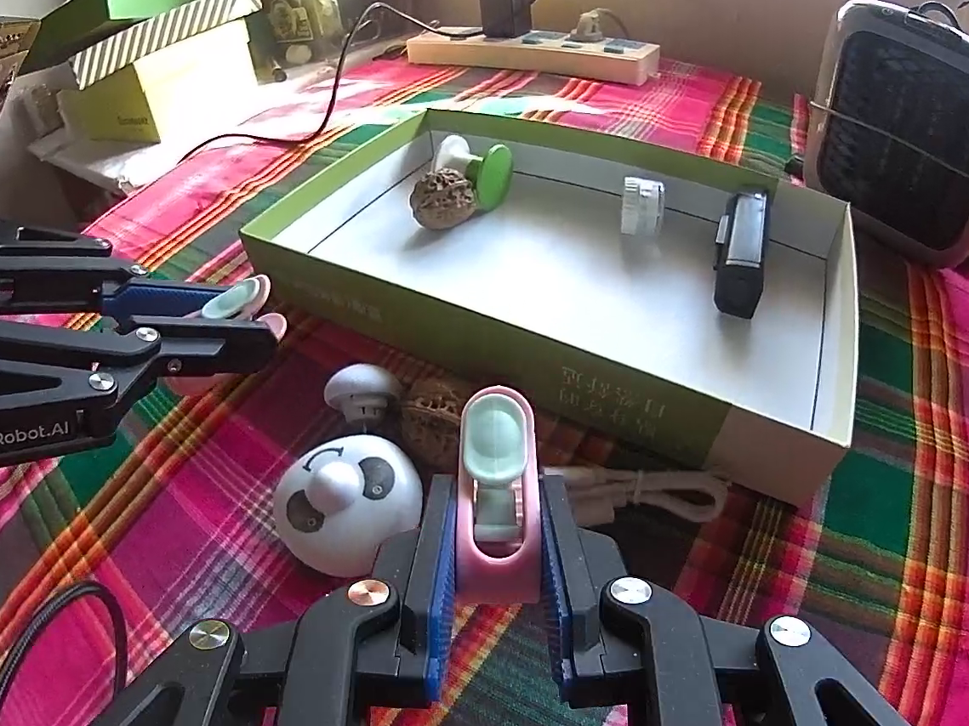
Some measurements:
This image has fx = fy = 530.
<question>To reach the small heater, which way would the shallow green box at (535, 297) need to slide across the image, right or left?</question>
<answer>right</answer>
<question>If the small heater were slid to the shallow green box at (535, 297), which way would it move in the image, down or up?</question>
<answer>down</answer>
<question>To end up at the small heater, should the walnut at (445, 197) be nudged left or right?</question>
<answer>right</answer>
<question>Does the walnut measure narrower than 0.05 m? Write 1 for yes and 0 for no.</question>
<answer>1</answer>
